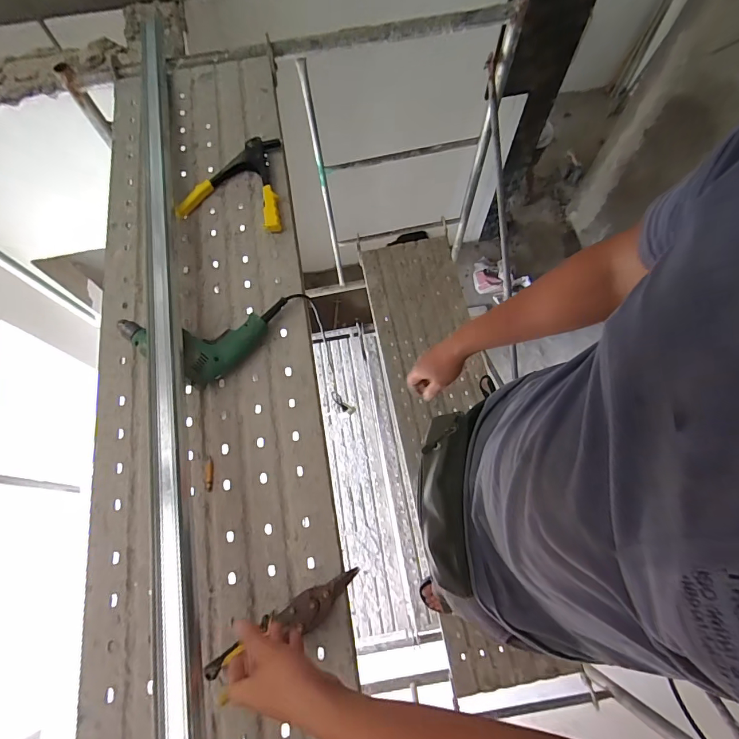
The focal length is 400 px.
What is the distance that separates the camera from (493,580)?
49.7 centimetres

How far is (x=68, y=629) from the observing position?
1.187m

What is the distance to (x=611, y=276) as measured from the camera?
1.579ft

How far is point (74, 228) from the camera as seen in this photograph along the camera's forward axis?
5.564 feet

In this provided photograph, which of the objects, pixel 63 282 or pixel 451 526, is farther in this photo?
pixel 63 282

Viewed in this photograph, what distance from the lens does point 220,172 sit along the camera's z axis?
35.43 inches

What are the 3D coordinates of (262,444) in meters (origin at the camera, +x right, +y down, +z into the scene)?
(-0.185, 0.128, 0.693)

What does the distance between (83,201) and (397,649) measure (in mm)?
2444

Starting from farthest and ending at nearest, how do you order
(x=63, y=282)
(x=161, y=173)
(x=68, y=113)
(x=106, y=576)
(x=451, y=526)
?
(x=63, y=282), (x=68, y=113), (x=161, y=173), (x=106, y=576), (x=451, y=526)

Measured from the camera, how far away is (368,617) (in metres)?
2.016

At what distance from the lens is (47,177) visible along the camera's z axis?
146.4 cm

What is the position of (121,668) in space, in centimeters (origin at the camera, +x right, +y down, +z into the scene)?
(-35.7, 43.0, 57.9)

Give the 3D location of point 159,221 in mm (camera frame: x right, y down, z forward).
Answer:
(-445, -313, 854)

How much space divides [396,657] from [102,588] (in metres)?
1.788

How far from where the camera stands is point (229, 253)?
846mm

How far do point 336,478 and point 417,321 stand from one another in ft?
3.532

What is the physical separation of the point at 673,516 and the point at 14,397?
1943mm

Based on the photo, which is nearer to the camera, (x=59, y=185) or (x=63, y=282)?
(x=59, y=185)

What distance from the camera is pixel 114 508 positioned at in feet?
2.169

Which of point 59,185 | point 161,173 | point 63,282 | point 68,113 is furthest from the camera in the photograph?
point 63,282

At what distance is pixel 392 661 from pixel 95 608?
1765mm

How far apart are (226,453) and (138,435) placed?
0.520 ft
